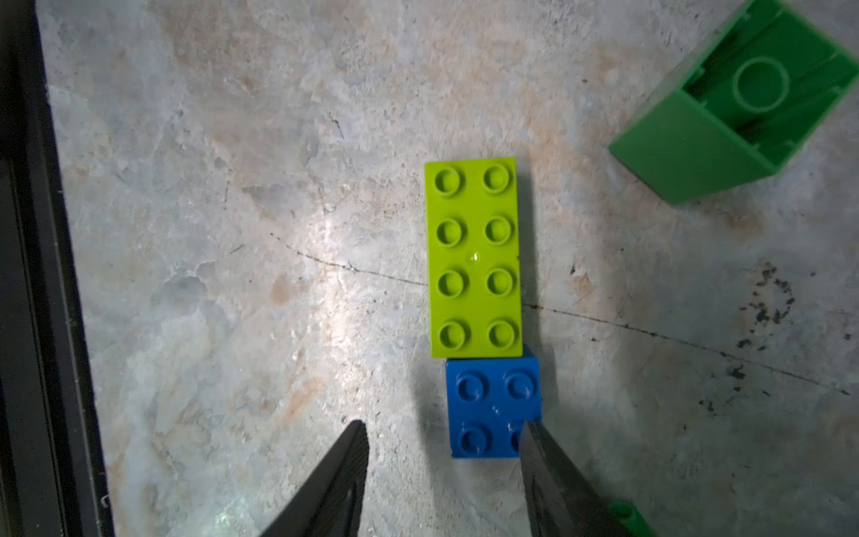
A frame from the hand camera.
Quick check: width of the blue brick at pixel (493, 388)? About 1.3 inches
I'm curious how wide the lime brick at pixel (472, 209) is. About 1.2 inches
